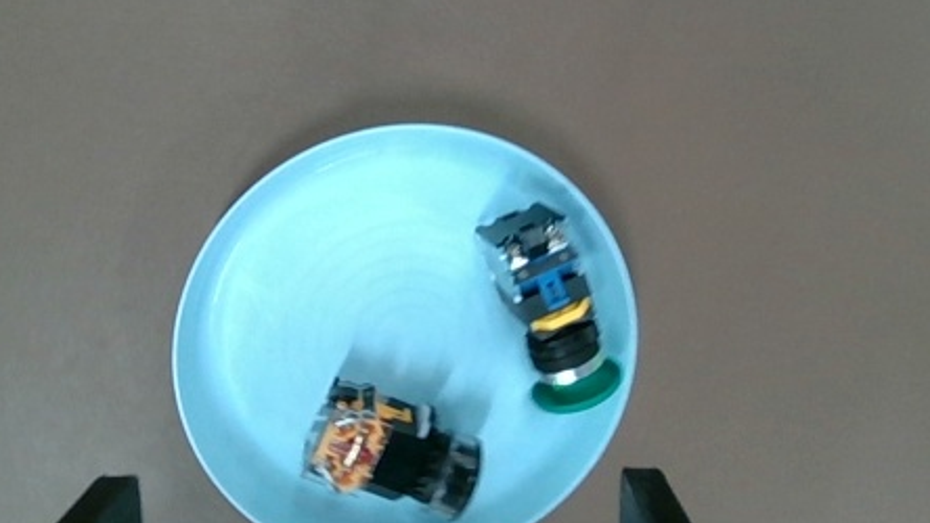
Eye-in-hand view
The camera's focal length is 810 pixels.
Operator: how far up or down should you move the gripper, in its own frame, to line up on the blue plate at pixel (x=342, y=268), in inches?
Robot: Nudge it 0.5 inches up.
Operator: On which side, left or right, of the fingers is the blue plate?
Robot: Left, as far as I can tell.
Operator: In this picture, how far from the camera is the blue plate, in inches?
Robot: Depth: 12.9 inches.
